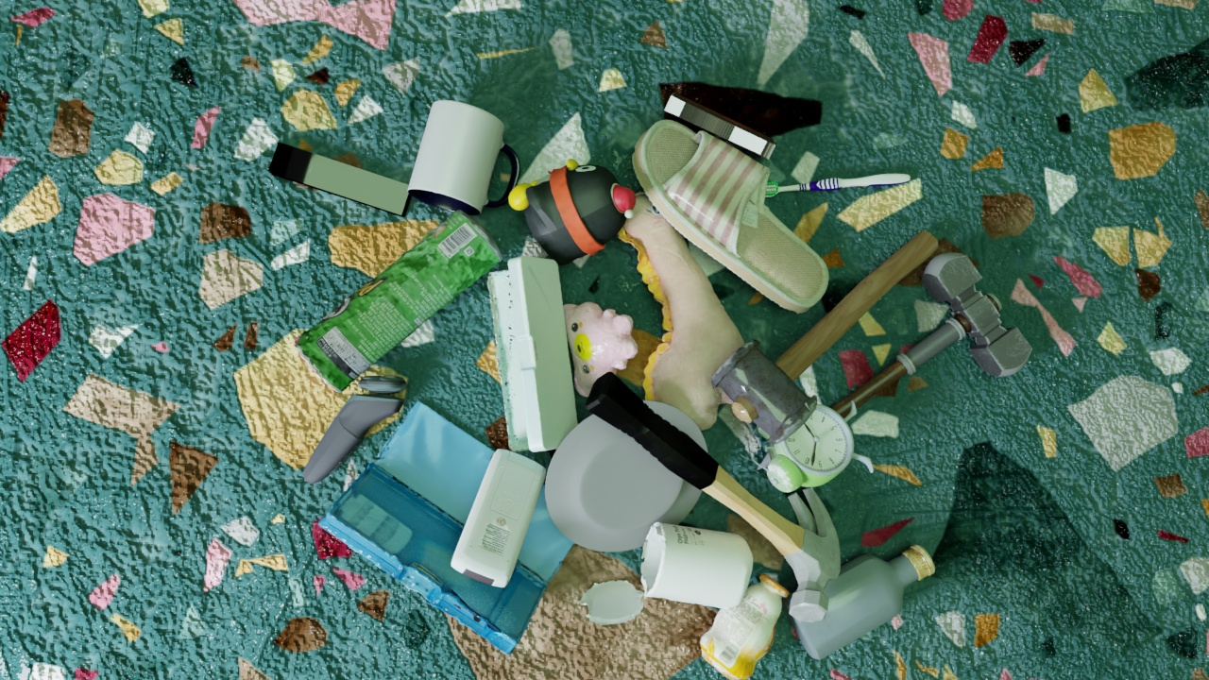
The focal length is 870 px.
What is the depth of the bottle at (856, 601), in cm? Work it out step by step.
Edge pixels: (797, 634), (931, 558)
True size ≈ 16.6 cm
Apparent size = √((931 − 797)² + (634 − 558)²) = 154 px
Distance = focal length × true size / apparent size = 870 × 16.6 / 154 = 93.8 cm
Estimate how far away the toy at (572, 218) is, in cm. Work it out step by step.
Edge pixels: (547, 255), (633, 191)
True size ≈ 11.2 cm
Apparent size = √((633 − 547)² + (255 − 191)²) = 107 px
Distance = focal length × true size / apparent size = 870 × 11.2 / 107 = 91.1 cm
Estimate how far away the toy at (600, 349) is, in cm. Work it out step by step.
Edge pixels: (586, 302), (586, 396)
True size ≈ 9.9 cm
Apparent size = 396 − 302 = 94 px
Distance = focal length × true size / apparent size = 870 × 9.9 / 94 = 91.6 cm
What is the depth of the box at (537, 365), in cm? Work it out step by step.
Edge pixels: (521, 257), (545, 451)
True size ≈ 20.5 cm
Apparent size = √((545 − 521)² + (451 − 257)²) = 195 px
Distance = focal length × true size / apparent size = 870 × 20.5 / 195 = 91.5 cm
